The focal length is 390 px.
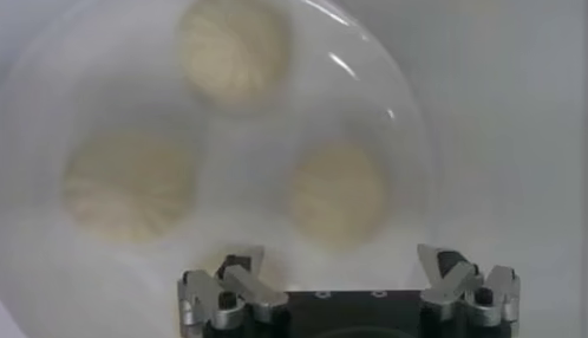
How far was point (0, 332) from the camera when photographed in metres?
0.277

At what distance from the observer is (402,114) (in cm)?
33.3

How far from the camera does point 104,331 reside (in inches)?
11.02

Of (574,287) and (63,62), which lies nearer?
(63,62)

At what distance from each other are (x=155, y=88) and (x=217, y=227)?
0.114 m

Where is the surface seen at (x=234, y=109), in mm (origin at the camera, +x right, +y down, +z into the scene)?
(-46, -47, 308)

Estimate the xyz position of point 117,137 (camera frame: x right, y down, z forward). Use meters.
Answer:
(-0.127, -0.023, 0.290)

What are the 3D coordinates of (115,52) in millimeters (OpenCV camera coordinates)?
(-127, -83, 286)

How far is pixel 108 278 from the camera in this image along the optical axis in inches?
11.31

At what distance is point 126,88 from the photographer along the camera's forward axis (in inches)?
11.45

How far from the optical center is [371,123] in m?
0.327

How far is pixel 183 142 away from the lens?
300mm

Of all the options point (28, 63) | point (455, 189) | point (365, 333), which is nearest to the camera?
point (365, 333)

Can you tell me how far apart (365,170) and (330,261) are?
0.267 feet

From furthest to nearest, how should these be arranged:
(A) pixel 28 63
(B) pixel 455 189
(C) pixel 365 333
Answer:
(B) pixel 455 189
(A) pixel 28 63
(C) pixel 365 333

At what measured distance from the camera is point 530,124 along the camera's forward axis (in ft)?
1.209

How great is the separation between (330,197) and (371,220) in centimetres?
4.2

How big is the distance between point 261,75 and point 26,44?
0.164 m

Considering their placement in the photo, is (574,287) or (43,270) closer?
(43,270)

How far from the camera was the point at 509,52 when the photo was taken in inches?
14.43

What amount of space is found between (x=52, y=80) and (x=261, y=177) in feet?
0.519

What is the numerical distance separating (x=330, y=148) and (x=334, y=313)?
188mm

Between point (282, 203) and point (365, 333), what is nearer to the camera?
point (365, 333)
